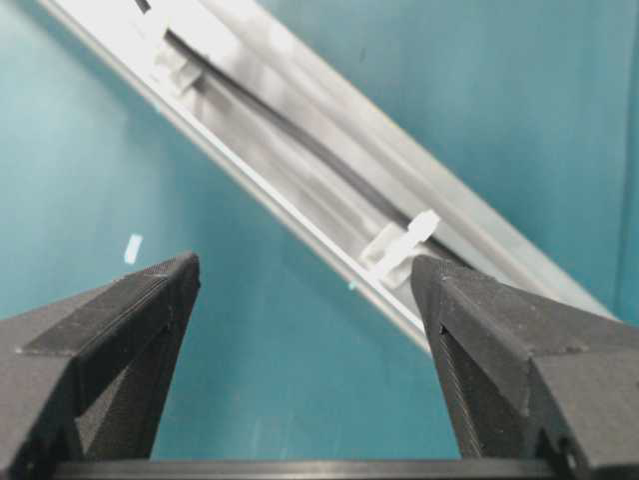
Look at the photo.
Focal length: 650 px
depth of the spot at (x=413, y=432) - 0.280 m.
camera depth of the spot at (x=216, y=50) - 0.301 m.
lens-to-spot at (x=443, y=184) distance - 0.294 m.
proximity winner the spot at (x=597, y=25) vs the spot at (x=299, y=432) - The spot at (x=299, y=432).
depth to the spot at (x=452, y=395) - 0.133 m.
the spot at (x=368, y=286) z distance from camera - 0.285 m.
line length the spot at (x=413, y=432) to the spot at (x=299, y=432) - 0.050 m.
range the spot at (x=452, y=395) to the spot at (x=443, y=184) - 0.174 m.
